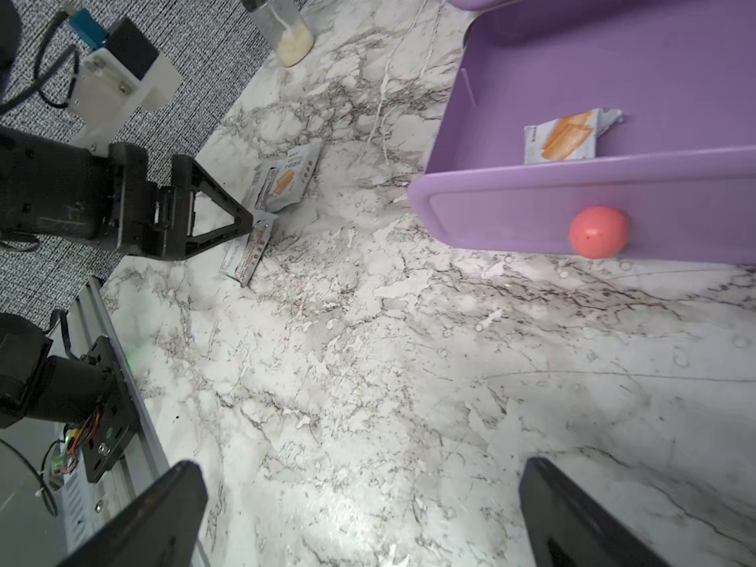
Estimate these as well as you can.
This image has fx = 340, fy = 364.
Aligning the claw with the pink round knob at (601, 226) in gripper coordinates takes 10.9 centimetres to the right and 4.4 centimetres up.
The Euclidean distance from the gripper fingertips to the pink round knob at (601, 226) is 14.7 centimetres.
